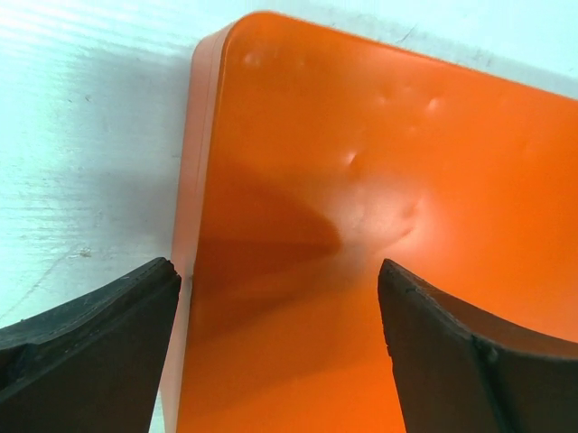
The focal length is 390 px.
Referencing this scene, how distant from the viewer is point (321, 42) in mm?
127

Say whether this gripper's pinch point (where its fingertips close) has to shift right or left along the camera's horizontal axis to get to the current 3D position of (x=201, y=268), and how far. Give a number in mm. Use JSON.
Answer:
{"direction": "left", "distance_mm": 25}

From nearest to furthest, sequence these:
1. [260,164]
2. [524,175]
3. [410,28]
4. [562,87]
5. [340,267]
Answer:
1. [260,164]
2. [340,267]
3. [524,175]
4. [410,28]
5. [562,87]

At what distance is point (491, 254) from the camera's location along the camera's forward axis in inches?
7.22

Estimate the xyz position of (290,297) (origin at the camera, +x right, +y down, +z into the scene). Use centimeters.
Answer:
(0.1, 3.1, 15.2)

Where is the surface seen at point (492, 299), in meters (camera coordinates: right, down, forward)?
(0.101, 0.042, 0.193)

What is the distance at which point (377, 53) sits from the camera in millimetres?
134

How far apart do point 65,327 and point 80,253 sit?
0.374ft

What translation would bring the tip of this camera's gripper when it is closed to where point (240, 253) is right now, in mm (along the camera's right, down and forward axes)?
(-12, -5, -9)

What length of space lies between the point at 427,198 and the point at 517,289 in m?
0.085

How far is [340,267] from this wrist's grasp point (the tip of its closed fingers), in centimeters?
2.6

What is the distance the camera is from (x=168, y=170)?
18.7 centimetres

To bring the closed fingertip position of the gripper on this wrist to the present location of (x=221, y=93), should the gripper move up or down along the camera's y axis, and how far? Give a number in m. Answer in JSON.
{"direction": "up", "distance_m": 0.057}

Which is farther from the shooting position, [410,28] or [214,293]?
[410,28]

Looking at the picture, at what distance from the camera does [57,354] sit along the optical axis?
7.3cm

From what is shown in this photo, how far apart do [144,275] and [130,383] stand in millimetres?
31

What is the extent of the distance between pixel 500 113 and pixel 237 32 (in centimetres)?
11.3

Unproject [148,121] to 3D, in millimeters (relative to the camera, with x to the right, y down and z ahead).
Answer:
(-64, -43, 177)

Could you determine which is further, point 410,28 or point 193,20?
point 410,28

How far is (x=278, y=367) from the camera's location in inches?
6.28

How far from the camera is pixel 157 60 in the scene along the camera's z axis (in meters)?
0.171

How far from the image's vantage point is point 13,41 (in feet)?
0.494

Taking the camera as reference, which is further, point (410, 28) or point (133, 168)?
point (410, 28)

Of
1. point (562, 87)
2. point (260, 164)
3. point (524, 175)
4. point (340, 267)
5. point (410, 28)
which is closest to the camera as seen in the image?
point (260, 164)

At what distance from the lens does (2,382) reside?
6.0 cm

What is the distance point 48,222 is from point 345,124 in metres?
0.138

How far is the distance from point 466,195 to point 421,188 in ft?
0.083
